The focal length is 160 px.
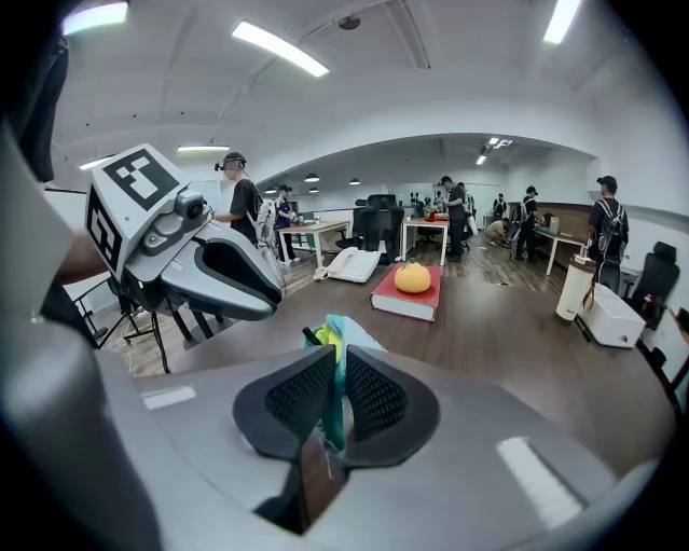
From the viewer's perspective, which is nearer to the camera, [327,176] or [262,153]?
[262,153]

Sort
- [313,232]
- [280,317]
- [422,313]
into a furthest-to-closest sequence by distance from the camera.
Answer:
[313,232], [280,317], [422,313]

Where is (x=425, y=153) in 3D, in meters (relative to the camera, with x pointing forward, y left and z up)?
(4.037, -2.549, 3.811)

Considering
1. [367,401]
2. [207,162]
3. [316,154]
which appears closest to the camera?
[367,401]

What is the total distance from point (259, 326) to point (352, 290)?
1.026ft

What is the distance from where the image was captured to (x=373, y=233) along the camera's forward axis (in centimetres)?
187.8

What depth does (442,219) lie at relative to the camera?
286.6cm

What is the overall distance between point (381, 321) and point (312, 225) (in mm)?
2696

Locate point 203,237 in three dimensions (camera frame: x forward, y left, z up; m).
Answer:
(0.127, 0.138, 0.036)

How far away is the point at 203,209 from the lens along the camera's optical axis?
0.123 meters

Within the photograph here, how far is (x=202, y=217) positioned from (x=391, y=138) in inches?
124.61

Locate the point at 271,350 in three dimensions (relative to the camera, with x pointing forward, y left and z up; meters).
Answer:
(0.322, 0.160, -0.166)

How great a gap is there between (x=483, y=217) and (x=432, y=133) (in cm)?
430.8

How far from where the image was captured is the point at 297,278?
2648 millimetres

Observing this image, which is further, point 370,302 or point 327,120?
point 327,120

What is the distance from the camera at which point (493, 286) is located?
0.487 metres

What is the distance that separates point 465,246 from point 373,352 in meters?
4.426

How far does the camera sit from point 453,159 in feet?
12.896

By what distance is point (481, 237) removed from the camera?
4357 mm

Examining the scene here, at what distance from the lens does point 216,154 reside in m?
3.386

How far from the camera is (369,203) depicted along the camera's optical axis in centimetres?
169.1

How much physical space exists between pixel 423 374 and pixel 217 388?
0.084 metres

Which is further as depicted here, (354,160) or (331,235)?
(354,160)
